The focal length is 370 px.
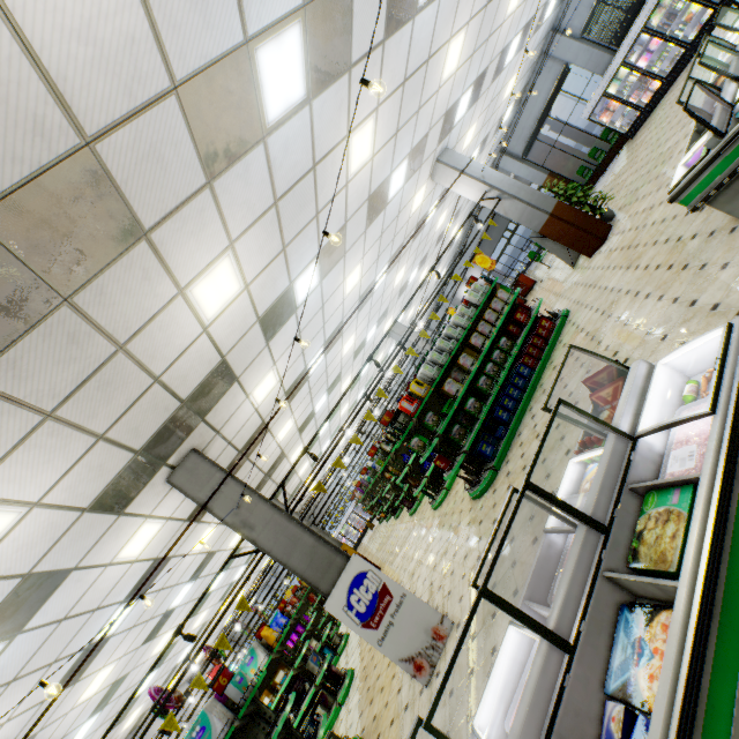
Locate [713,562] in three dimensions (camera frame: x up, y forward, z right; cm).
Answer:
(-75, 143, 133)

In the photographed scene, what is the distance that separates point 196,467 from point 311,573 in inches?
104

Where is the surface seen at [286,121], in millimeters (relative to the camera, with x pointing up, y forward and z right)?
(2914, 4348, -971)

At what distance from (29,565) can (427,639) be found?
5.16m

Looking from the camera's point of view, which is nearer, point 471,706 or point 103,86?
point 103,86

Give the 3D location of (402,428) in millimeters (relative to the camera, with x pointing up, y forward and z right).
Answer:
(-1213, 7539, 671)

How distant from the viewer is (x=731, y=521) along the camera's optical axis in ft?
5.00

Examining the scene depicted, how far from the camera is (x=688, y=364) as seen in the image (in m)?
2.34

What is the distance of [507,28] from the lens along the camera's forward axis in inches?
384

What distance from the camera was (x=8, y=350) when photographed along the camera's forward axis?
116 inches

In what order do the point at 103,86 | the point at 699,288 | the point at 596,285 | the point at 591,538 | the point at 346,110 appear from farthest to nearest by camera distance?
1. the point at 596,285
2. the point at 346,110
3. the point at 699,288
4. the point at 103,86
5. the point at 591,538

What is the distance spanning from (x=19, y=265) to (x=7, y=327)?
1.71 ft

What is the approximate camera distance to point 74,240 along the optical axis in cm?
295

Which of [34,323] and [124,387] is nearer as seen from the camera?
[34,323]

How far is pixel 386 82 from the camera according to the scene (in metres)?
5.84

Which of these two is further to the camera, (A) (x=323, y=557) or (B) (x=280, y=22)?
(A) (x=323, y=557)

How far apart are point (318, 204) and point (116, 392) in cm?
398

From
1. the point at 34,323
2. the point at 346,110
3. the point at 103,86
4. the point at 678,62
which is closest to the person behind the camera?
the point at 103,86

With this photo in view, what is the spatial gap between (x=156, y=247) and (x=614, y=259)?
853cm

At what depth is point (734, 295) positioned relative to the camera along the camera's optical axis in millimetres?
3492

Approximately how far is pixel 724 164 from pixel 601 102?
1588cm

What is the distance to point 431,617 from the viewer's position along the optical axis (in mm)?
5270

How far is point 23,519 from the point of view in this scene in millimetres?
4004
